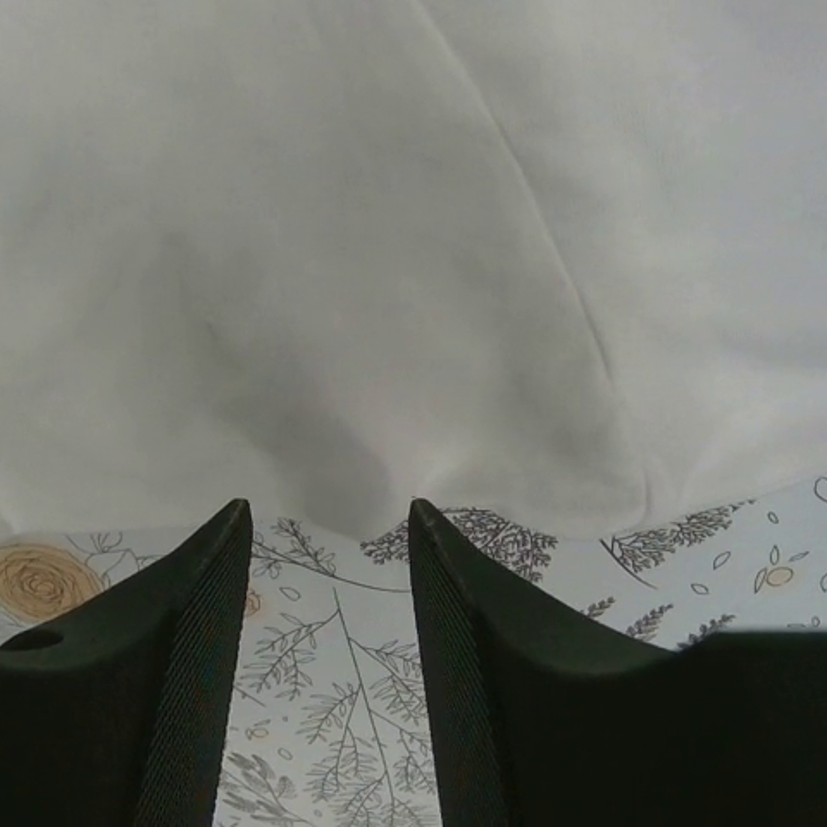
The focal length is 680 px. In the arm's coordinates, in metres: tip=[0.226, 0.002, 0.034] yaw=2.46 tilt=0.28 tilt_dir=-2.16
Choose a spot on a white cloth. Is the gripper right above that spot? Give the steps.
White cloth: at (326, 262)
Spot straight below the gripper: (330, 440)
Offset right in the picture ≈ -0.001 m
Offset up in the picture ≈ 0.047 m
Picture right, in the arm's axes = (cos(yaw), sin(yaw)) = (cos(2.46), sin(2.46)) = (-0.777, 0.630)
Picture up, in the arm's axes = (-sin(yaw), cos(yaw)) = (-0.630, -0.777)
Move = offset right × picture right + offset up × picture up = -0.001 × (-0.777, 0.630) + 0.047 × (-0.630, -0.777) = (-0.029, -0.037) m
Target = tip + move = (0.226, 0.002) + (-0.029, -0.037) = (0.197, -0.035) m
Distance to move = √((-0.029)² + (-0.037)²) = 0.047 m
Lined up (within 0.02 m)? 0.047 ≥ 0.02, so no
